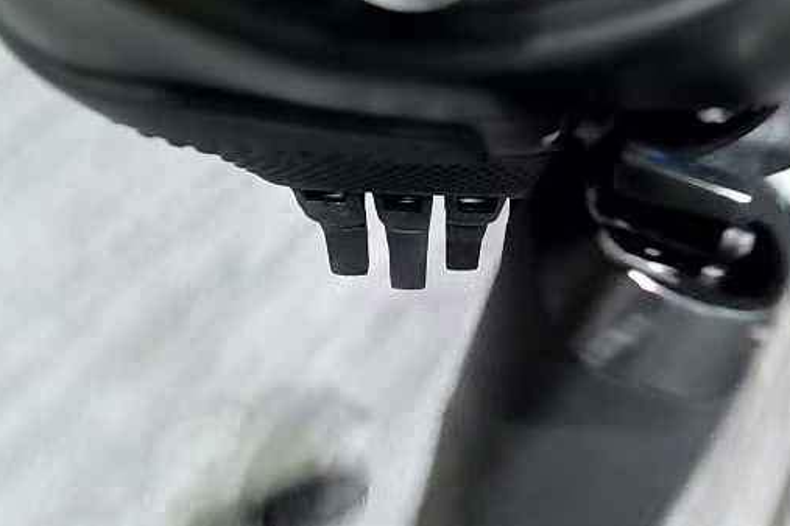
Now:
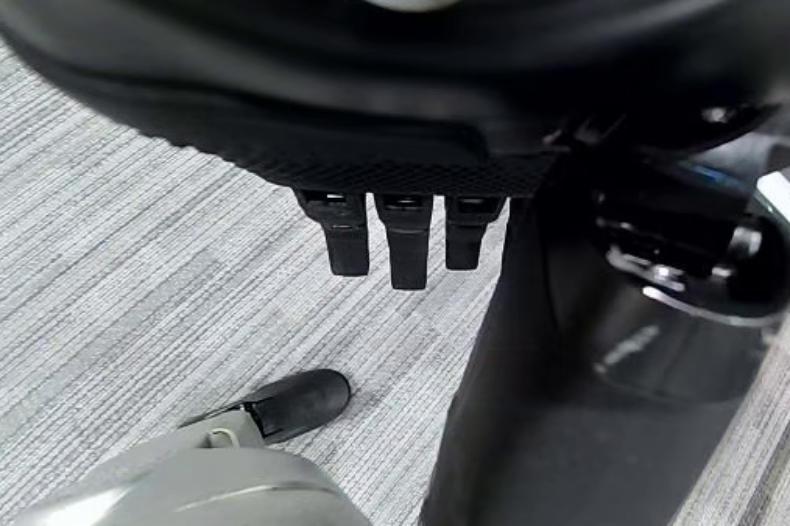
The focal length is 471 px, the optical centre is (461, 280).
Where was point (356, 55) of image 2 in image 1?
on the gripper
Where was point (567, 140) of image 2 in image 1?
on the gripper
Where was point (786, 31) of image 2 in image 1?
on the gripper
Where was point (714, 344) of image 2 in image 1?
on the gripper
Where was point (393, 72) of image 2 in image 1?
on the gripper
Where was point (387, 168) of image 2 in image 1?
on the gripper
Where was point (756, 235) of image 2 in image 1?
on the gripper
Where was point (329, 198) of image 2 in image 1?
on the gripper
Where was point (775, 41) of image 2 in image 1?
on the gripper
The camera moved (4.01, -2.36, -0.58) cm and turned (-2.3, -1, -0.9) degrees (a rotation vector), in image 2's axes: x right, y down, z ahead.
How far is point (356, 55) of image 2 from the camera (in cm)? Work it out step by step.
In image 1: it moves with the camera, so can't triangulate
Estimated depth ≈ 5.3 cm
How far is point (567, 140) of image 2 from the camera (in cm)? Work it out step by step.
In image 1: it moves with the camera, so can't triangulate
Estimated depth ≈ 6.2 cm
